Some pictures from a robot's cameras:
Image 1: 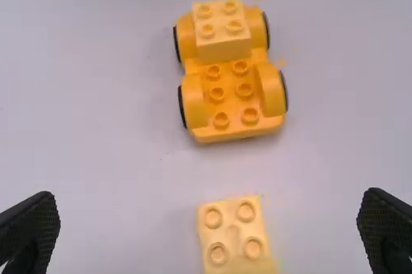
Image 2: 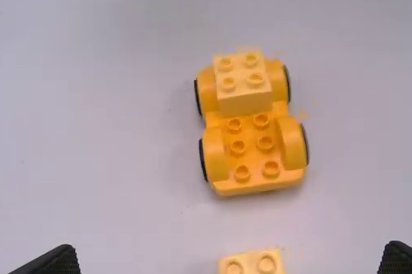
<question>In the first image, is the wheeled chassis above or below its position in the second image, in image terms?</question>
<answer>above</answer>
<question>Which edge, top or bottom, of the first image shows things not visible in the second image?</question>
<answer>bottom</answer>
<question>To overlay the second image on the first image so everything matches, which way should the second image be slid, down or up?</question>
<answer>up</answer>
